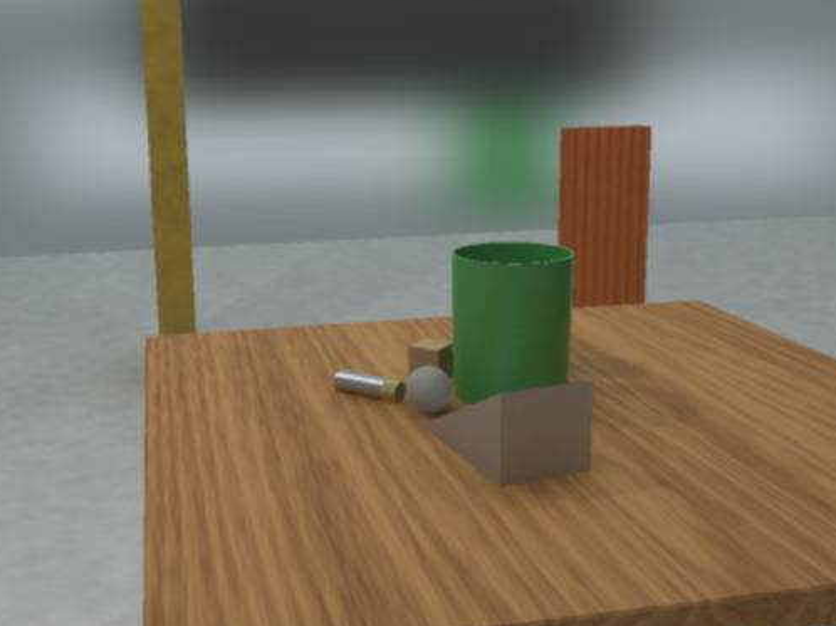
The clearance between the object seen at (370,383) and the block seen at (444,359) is 5.9 cm.
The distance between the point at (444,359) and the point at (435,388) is 11.5 cm.
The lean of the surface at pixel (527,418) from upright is 0 deg.
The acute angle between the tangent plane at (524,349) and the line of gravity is 1 deg.
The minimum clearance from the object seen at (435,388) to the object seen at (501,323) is 2.1 cm.
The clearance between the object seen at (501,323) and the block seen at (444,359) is 1.9 cm.
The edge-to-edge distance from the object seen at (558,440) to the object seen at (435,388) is 1.5 cm.
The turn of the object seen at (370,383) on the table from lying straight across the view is 31 deg.
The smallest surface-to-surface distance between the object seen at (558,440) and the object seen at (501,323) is 0.6 cm.
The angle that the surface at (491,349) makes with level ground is 89 deg.
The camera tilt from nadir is 76 deg.
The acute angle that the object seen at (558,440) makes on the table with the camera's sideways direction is 66 deg.
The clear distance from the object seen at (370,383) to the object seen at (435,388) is 1.4 cm.
